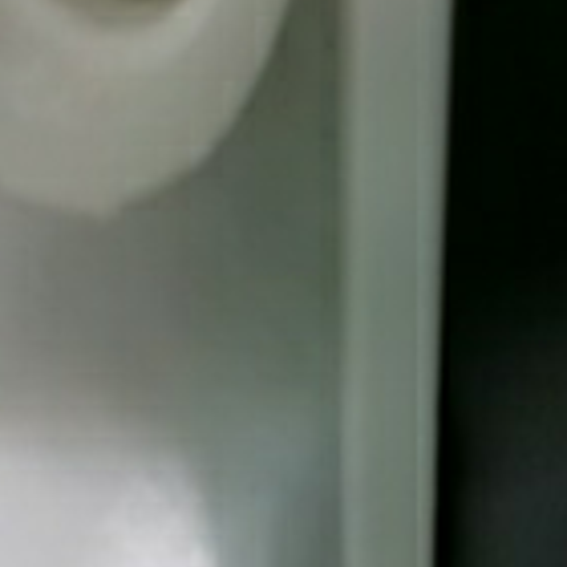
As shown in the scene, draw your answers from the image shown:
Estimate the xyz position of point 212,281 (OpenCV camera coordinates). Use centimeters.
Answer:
(-0.9, 0.0, 8.2)

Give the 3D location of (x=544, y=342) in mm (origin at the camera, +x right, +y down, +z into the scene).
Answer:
(30, 4, 72)

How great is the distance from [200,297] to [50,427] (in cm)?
2.2

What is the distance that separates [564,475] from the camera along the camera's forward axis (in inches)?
2.95

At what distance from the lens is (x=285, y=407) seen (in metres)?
0.080

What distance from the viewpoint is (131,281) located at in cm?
8.1

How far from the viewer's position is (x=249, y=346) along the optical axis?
0.083 meters

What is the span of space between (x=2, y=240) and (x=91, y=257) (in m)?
0.010

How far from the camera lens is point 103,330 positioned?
8.3cm

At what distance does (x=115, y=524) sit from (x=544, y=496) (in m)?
0.056

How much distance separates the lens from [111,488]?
0.287 feet

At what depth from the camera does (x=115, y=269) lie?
81 mm

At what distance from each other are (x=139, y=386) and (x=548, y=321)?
5.1cm

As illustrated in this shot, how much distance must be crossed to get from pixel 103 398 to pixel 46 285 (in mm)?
11

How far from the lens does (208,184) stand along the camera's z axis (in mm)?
79

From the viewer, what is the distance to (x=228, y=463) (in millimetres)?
86

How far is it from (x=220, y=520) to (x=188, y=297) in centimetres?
1.9

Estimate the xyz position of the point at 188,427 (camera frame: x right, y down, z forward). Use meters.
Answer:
(-0.013, 0.011, 0.086)
